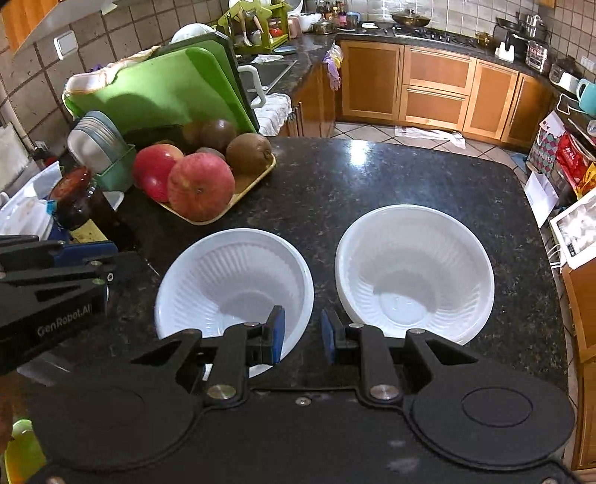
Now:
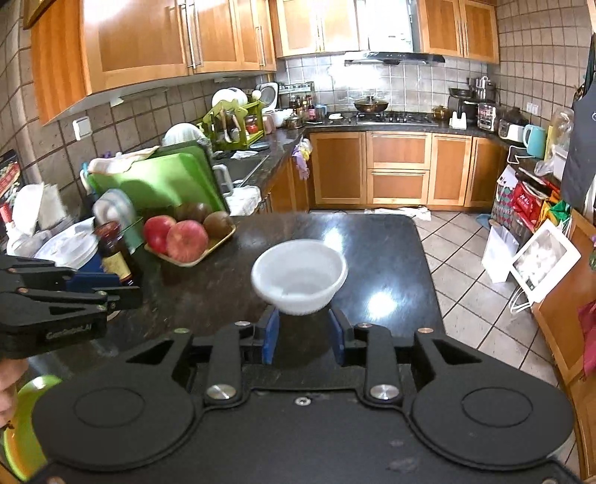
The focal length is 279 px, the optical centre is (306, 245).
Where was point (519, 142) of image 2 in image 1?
[572, 93]
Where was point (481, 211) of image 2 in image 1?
[518, 149]
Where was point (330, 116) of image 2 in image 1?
[364, 25]
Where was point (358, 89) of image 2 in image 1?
[395, 2]
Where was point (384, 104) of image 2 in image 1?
[426, 20]
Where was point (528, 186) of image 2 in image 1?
[576, 141]
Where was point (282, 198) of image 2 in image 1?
[310, 107]
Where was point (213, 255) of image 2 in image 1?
[243, 204]
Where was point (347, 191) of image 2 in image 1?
[378, 105]
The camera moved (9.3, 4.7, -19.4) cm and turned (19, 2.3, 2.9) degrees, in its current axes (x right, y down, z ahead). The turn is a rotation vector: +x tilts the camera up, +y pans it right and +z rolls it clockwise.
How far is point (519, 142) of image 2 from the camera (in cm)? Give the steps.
Same point in image 1: (572, 93)
Lens distortion: too large to triangulate
Estimated depth: about 159.4 cm
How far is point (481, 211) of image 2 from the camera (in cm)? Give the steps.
Same point in image 1: (518, 149)
Lens distortion: too large to triangulate
Estimated depth: about 247.2 cm
